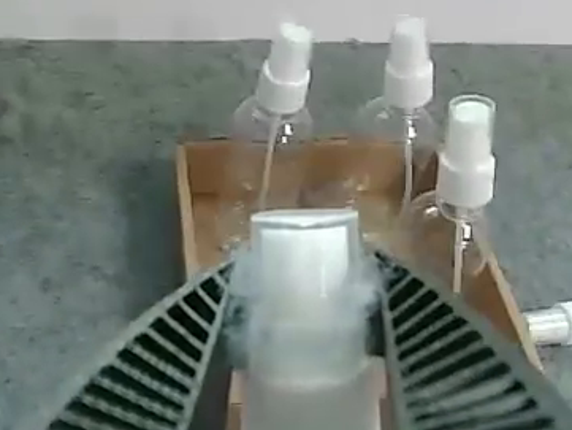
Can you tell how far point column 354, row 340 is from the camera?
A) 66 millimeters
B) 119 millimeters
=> B) 119 millimeters
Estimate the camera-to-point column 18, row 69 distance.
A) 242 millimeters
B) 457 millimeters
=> B) 457 millimeters
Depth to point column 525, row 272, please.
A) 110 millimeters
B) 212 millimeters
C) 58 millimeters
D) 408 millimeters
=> D) 408 millimeters
